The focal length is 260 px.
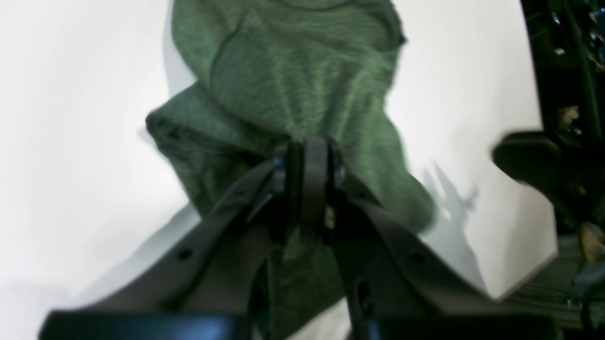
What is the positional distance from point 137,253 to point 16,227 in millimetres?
50

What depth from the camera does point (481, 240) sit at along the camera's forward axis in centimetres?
34.7

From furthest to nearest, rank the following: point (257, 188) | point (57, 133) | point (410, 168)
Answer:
point (410, 168) → point (57, 133) → point (257, 188)

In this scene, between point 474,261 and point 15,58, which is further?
point 474,261

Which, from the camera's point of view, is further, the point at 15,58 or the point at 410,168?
the point at 410,168

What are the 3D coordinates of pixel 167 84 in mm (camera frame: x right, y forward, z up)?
(-83, 151, 52)

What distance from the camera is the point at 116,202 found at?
13.4 cm

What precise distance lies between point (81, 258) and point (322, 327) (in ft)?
0.508

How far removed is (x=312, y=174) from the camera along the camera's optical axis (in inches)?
3.76

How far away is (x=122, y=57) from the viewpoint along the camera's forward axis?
0.471 feet

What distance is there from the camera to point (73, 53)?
0.430ft

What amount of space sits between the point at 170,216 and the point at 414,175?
24.0 cm

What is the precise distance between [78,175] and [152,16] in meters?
0.104

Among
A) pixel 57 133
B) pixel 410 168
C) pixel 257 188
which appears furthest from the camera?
pixel 410 168

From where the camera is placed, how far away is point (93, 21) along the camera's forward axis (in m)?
0.138

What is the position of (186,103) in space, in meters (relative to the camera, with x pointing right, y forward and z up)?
(-0.069, 0.146, 0.039)

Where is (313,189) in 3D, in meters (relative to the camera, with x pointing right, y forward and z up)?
(0.002, 0.095, -0.006)

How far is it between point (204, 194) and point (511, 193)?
1.609 ft

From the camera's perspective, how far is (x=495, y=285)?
0.348 m

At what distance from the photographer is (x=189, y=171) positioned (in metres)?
0.146

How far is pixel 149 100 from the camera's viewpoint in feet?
0.487

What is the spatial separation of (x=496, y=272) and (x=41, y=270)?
0.465 meters

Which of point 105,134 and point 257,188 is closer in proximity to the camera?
point 257,188
